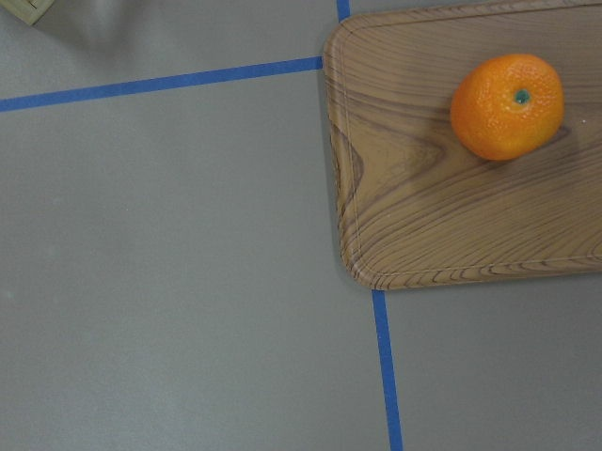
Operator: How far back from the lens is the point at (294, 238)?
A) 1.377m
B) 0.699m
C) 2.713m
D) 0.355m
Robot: D
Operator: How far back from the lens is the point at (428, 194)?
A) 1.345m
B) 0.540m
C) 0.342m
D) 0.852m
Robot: C
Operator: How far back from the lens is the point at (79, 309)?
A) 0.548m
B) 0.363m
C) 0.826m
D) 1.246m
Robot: B
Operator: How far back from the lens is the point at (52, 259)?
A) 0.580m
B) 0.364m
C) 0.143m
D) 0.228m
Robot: B
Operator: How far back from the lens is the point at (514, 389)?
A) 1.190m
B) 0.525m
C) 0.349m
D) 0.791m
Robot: C
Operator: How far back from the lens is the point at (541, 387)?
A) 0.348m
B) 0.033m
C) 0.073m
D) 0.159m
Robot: A
